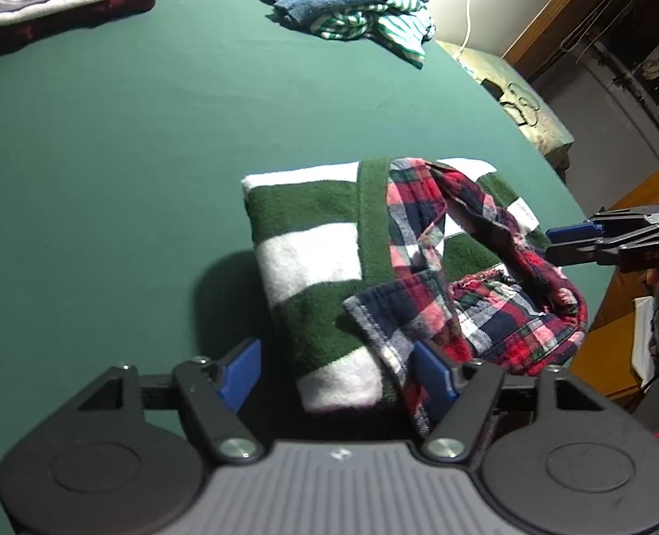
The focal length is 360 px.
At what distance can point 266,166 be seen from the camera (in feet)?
0.86

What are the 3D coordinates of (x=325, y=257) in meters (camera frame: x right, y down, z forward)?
(-0.002, -0.005, 0.166)

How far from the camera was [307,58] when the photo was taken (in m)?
0.36

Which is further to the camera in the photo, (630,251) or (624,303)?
(624,303)

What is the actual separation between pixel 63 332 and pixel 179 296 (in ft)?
0.25

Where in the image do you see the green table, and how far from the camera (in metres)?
(119, 142), 0.222 metres

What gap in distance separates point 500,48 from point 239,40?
4.435ft

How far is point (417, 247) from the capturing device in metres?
0.18

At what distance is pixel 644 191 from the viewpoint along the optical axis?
1.01 meters

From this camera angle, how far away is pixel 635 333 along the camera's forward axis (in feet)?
2.91

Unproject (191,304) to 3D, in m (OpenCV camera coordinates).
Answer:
(-0.080, 0.022, 0.195)

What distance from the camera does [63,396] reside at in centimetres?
14.1

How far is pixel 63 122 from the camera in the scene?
0.680 feet

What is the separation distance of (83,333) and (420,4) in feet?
1.97

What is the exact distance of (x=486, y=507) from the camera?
0.142 ft

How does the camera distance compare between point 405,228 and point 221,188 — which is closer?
point 405,228

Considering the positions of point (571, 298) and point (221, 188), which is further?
point (221, 188)
